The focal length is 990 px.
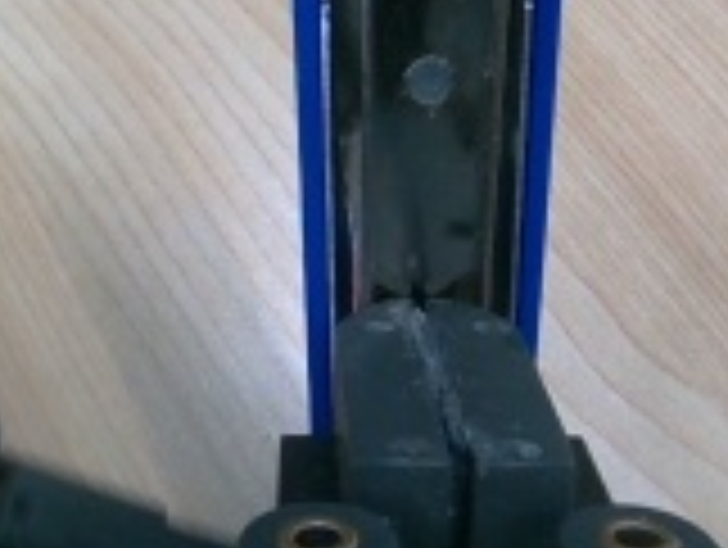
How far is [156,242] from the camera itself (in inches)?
7.65

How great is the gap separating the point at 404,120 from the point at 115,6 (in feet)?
0.50

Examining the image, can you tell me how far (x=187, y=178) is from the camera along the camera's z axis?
20.2 centimetres

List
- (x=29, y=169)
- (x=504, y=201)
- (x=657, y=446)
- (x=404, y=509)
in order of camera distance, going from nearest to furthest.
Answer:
(x=404, y=509) → (x=504, y=201) → (x=657, y=446) → (x=29, y=169)

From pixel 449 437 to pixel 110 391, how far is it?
0.11 m

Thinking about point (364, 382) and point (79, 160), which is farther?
point (79, 160)

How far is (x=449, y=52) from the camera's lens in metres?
0.09

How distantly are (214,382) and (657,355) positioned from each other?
0.268ft

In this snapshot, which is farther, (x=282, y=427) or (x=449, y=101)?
(x=282, y=427)

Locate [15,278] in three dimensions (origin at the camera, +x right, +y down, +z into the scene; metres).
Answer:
(-0.068, 0.001, 0.189)

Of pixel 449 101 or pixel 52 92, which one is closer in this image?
pixel 449 101

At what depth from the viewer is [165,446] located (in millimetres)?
172

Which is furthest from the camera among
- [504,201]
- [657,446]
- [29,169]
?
[29,169]

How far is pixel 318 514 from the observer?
0.07m

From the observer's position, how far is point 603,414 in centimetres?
17.6

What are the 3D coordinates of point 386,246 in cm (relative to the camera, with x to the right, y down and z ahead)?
(0.2, -0.3, 10.7)

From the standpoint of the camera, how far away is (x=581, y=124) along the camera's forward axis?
0.694 feet

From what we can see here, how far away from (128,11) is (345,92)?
14.8 cm

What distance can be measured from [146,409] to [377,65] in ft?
0.33

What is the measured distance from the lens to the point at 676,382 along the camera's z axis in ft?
0.59

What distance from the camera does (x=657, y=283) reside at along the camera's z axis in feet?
0.63

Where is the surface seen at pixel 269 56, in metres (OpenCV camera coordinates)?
(-0.021, -0.048, 0.221)

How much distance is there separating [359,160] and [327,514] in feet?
0.13
